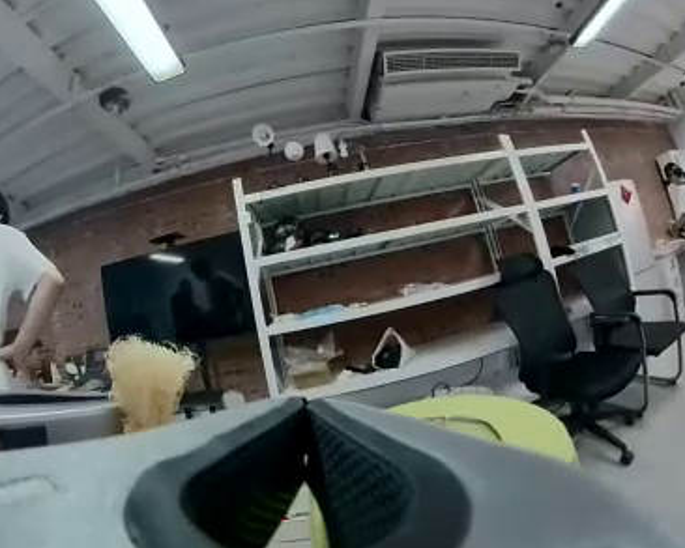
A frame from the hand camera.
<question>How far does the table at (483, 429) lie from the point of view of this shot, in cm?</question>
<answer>66.8cm</answer>
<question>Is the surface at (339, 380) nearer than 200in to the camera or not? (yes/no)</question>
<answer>Yes</answer>
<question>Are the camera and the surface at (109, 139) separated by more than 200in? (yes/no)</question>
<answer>No</answer>
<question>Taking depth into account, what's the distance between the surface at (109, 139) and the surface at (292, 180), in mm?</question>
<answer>1823mm</answer>
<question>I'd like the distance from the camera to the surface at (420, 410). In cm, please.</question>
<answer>88.1cm</answer>
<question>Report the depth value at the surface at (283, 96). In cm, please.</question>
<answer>222.2cm</answer>
